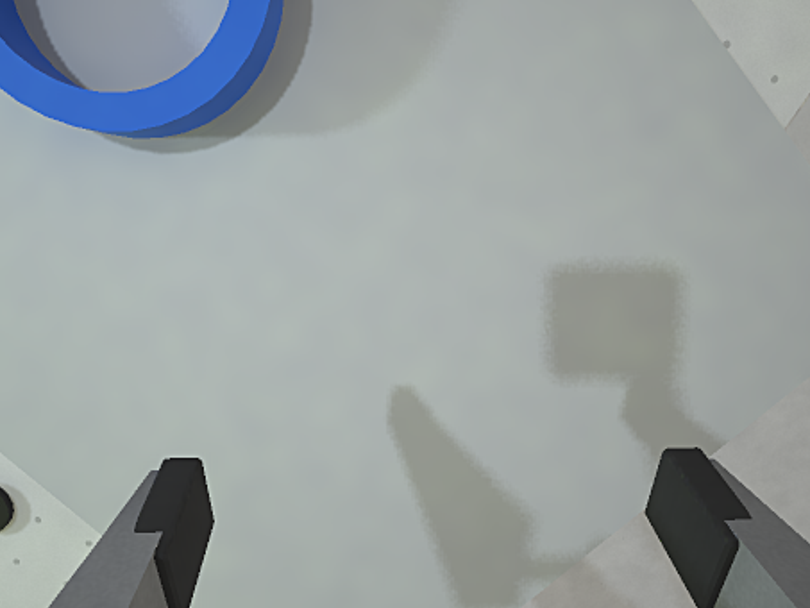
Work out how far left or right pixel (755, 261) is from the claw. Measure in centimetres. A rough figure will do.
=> right: 13 cm
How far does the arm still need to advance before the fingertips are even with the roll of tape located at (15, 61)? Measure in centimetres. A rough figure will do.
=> ~11 cm
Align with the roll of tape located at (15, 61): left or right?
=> left
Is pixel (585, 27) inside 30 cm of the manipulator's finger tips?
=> yep
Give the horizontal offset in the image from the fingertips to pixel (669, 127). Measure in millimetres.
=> right: 94 mm
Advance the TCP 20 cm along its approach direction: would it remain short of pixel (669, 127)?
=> nope
